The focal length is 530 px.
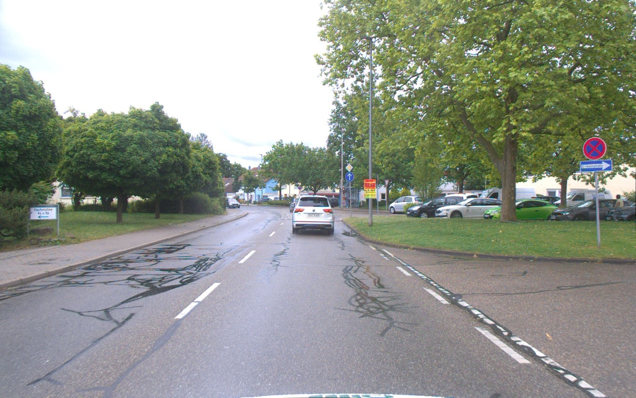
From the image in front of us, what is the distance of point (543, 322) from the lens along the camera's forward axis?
710 cm

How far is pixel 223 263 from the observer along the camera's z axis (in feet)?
42.2

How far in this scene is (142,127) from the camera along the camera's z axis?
1009 inches

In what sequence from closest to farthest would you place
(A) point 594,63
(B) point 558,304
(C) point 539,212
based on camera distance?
(B) point 558,304
(A) point 594,63
(C) point 539,212

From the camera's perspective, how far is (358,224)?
27.3 m

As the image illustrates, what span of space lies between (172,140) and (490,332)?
22522 mm

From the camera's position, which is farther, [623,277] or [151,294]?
[623,277]

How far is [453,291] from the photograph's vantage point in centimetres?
937

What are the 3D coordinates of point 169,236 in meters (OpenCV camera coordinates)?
(-6.27, 1.56, 21.76)

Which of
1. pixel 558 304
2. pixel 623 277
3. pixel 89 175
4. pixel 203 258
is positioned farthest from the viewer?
pixel 89 175

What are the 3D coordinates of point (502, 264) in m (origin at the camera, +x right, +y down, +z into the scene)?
(4.43, 1.62, 13.26)

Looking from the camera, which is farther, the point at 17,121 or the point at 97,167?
the point at 97,167

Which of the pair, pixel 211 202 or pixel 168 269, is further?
pixel 211 202

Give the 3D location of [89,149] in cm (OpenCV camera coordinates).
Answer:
(-1062, -199, 2433)

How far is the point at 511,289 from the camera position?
9479 millimetres

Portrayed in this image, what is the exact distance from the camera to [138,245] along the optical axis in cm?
1739

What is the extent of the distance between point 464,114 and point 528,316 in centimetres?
1820

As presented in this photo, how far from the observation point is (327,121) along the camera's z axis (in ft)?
229

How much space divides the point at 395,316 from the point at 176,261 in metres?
7.84

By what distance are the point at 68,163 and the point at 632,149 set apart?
25.5 m

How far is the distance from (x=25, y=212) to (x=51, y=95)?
5408 mm

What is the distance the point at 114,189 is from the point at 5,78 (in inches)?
371

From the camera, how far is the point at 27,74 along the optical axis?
1873 cm
